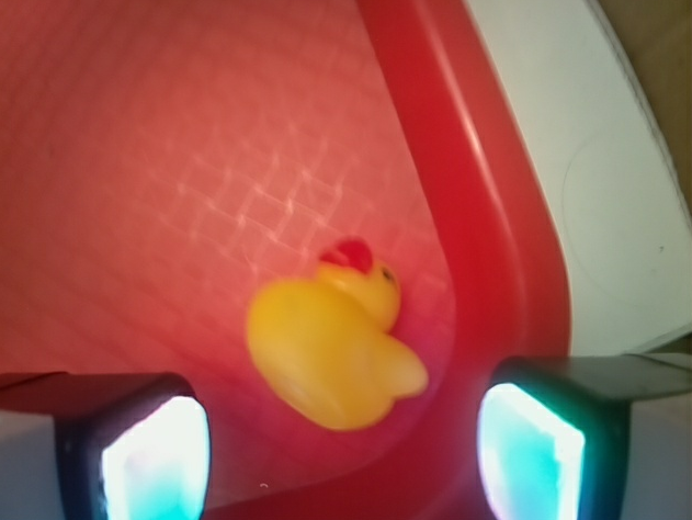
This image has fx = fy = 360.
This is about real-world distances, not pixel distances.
**Question:** Please estimate how far the spot at pixel column 195, row 97 lies from the spot at pixel column 646, row 193.
**Answer:** About 12.2 centimetres.

**Question:** how far away is the spot at pixel column 250, row 498 from the camera in this shot
**Answer:** About 8.8 centimetres.

**Question:** Could you tell me how far apart the spot at pixel column 146, row 137 and the spot at pixel column 286, row 103 really are?
**Answer:** About 3.9 centimetres.

**Question:** What is the Euclidean distance between the spot at pixel column 670, row 225 and the spot at pixel column 250, row 498?
**Answer:** About 13.1 centimetres.

**Question:** Depth estimate for the spot at pixel column 646, row 193, please.
**Answer:** About 9.3 centimetres.

**Question:** Distance of the spot at pixel column 195, row 97 from the lens?
**Answer:** About 9.3 centimetres.

